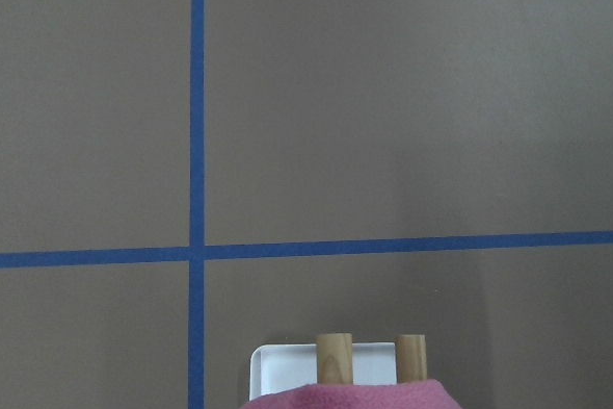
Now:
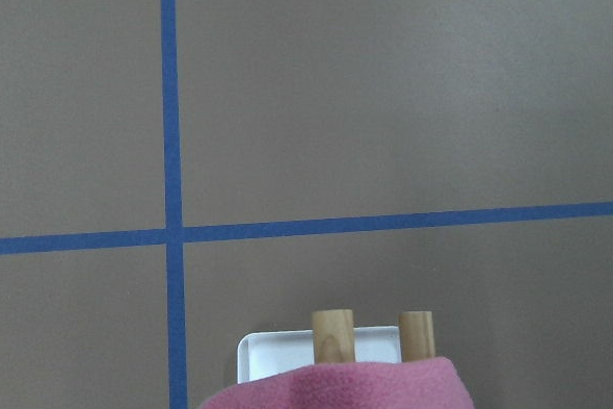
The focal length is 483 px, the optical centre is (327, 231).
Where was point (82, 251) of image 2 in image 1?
[113, 264]
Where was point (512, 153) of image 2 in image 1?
[514, 183]
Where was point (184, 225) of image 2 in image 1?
[206, 243]
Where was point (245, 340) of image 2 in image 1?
[258, 351]
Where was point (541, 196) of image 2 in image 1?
[540, 224]
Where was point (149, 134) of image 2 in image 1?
[176, 159]
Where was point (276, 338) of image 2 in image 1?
[286, 350]
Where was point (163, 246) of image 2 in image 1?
[186, 262]
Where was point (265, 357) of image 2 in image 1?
[275, 367]
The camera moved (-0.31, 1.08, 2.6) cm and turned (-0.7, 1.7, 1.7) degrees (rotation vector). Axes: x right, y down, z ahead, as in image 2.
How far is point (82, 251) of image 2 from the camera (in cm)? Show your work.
Same point in image 1: (113, 264)
Lens distortion: small
Without the rotation = (113, 264) rotated by (0.7, -1.7, -1.7) degrees = (97, 265)
Shift in x = 97 − 82 = 15 px
Pixels from centre = 97 − 327 = -230 px
Depth = (focal length × move right − pixels from centre × move ahead) / shift = (483 × (-0.31) − (-230) × 2.6) / 15 = (-149.73 − (-598)) / 15 = 448.27 / 15 = 29.9 cm
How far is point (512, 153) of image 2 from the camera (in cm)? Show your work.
Same point in image 1: (514, 183)
Lens distortion: small
Without the rotation = (514, 183) rotated by (0.7, -1.7, -1.7) degrees = (496, 172)
Shift in y = 172 − 153 = 19 px
Pixels from centre = 172 − 231 = -59 px
Depth = (focal length × move down − pixels from centre × move ahead) / shift = (483 × 1.08 − (-59) × 2.6) / 19 = (521.64 − (-153.4)) / 19 = 675.04 / 19 = 35.5 cm
